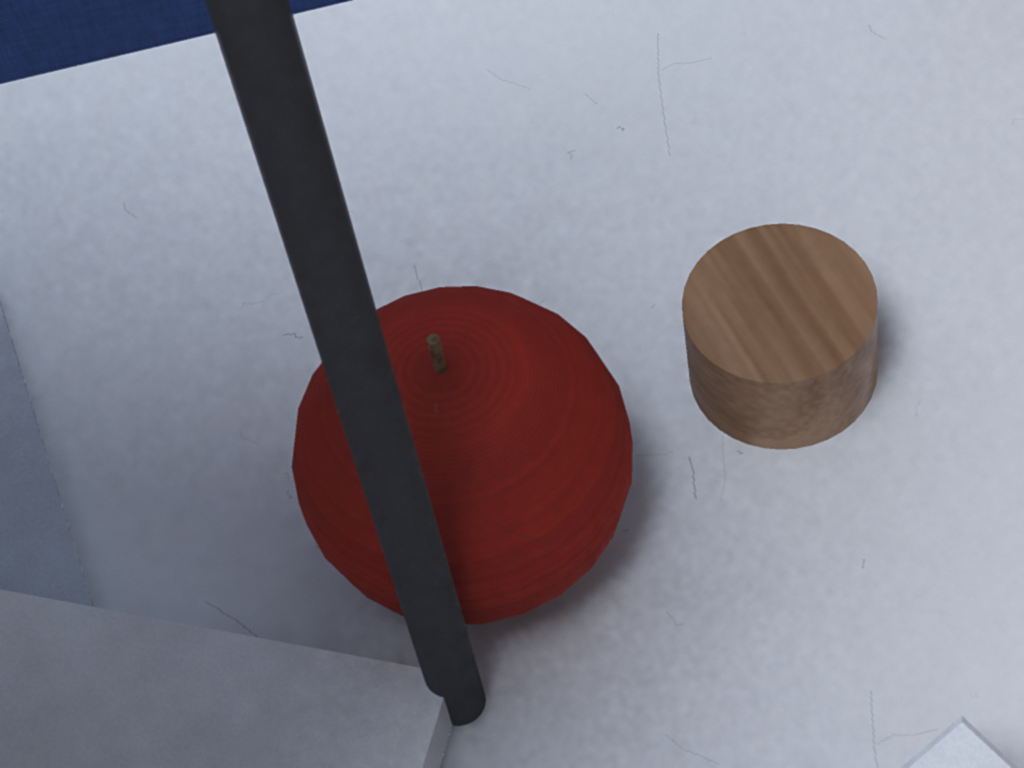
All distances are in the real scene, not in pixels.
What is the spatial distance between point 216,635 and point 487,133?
150 millimetres

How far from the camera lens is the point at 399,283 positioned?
589mm

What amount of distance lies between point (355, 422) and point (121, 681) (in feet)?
0.401

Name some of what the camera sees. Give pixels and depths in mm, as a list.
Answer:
- cylinder (781, 335): 537 mm

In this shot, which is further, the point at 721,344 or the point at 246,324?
the point at 246,324

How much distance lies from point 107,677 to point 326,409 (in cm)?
7.5

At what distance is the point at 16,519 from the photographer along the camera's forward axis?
0.563m

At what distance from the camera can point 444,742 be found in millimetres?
519

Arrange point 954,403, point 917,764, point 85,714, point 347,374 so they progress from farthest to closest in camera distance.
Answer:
1. point 954,403
2. point 85,714
3. point 917,764
4. point 347,374

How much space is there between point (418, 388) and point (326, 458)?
24 millimetres

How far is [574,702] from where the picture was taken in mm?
525

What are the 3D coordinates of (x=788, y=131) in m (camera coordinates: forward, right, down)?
(0.600, 0.065, -0.059)

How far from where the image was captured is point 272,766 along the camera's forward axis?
1.668ft

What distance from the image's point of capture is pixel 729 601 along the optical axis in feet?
1.751

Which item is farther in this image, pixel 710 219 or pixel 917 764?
pixel 710 219

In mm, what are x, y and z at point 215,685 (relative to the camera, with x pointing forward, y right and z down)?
(520, -60, 61)

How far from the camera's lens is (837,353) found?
533 millimetres

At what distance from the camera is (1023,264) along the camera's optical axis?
22.51 inches
